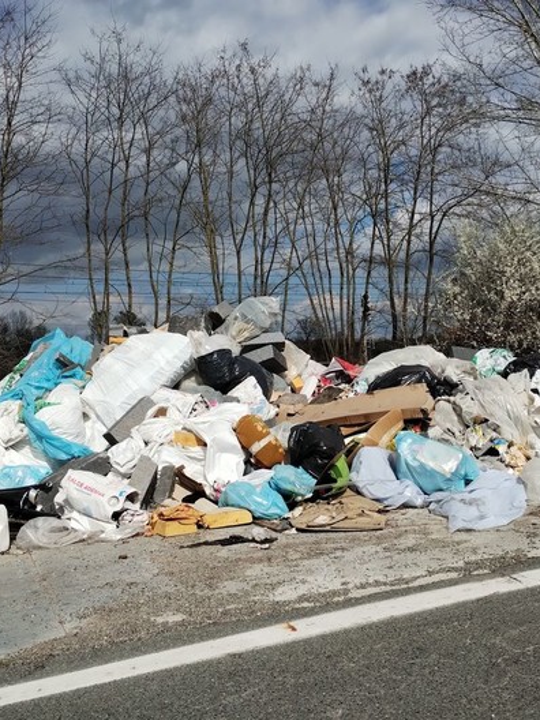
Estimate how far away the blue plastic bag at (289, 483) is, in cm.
573.8
